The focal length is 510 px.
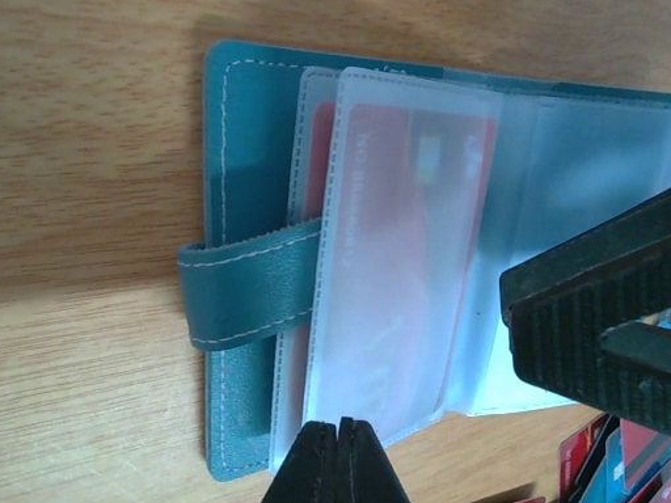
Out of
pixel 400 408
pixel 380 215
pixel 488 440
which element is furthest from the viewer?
pixel 488 440

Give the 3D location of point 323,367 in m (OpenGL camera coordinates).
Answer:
(-0.003, -0.025, -0.111)

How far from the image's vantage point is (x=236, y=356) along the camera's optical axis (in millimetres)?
120

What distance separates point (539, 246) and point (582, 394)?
65mm

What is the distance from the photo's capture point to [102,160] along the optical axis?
10.0 centimetres

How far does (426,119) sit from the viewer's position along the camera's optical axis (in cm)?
11.2

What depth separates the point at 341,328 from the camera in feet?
0.368

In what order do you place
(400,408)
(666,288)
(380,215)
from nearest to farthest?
(666,288)
(380,215)
(400,408)

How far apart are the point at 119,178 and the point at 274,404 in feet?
0.199

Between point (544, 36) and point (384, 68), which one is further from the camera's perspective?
point (544, 36)

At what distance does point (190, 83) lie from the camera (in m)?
0.104

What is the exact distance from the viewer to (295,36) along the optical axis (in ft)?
0.368

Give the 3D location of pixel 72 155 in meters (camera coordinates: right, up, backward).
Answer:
(-0.050, 0.018, -0.097)

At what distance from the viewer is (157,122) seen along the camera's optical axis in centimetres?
10.3

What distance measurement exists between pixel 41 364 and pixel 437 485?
13.9 centimetres

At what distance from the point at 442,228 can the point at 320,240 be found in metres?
0.038

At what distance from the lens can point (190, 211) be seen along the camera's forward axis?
111mm

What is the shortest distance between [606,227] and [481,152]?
1.38 inches

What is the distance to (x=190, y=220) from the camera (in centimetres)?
11.1

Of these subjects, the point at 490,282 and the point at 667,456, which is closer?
the point at 490,282

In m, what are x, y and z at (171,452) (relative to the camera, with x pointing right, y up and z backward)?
(-0.041, -0.050, -0.125)

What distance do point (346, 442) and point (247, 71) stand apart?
7.3 centimetres

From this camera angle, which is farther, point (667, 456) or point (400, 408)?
point (667, 456)
